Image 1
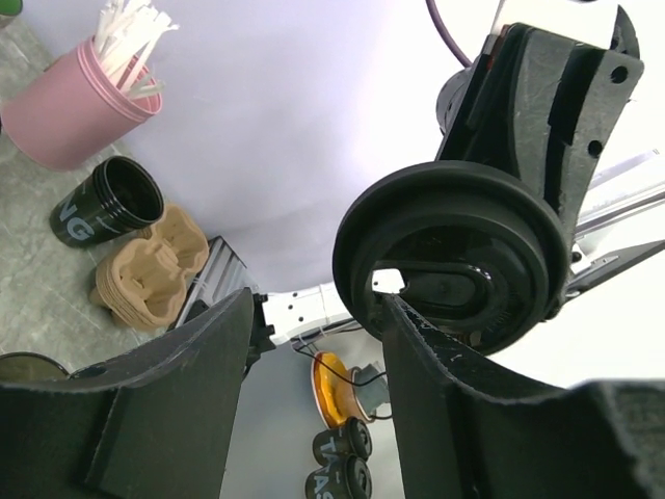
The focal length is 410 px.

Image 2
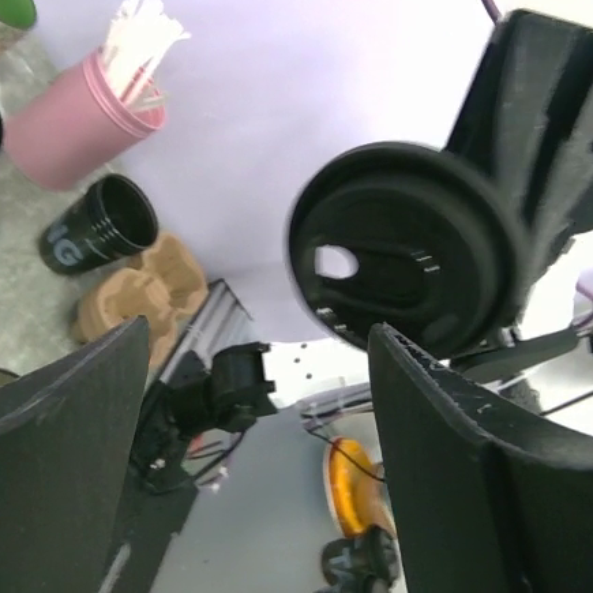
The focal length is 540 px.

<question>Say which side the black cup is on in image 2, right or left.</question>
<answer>left</answer>
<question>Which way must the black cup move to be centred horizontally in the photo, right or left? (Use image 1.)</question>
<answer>right</answer>
